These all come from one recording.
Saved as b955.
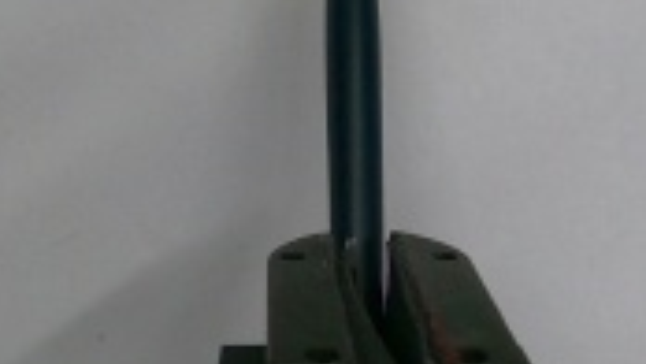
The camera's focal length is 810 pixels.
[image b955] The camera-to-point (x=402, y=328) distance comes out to 89 millimetres.
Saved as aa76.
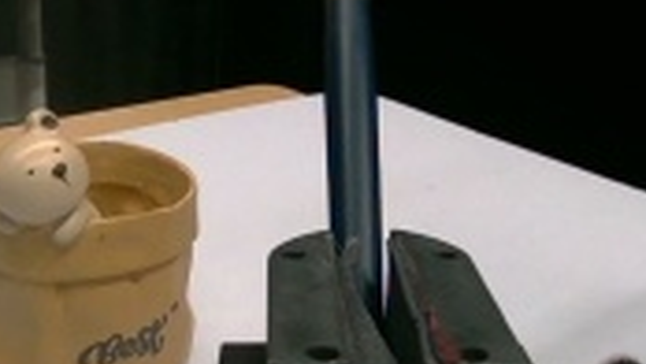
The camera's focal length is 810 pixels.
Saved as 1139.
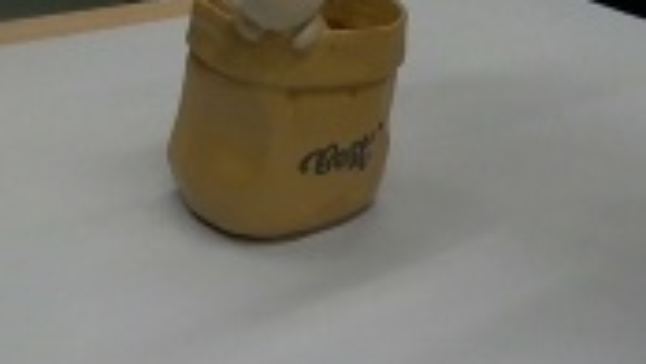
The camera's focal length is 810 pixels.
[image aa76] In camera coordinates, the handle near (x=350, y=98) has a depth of 105 millimetres.
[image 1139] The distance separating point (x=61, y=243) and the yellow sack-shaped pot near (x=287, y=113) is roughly 93 millimetres.
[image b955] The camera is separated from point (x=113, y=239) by 131 millimetres.
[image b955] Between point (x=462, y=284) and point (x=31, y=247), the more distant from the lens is point (x=31, y=247).
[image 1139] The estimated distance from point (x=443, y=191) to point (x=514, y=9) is 308 millimetres.
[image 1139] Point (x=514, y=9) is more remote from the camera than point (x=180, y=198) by 295 millimetres.
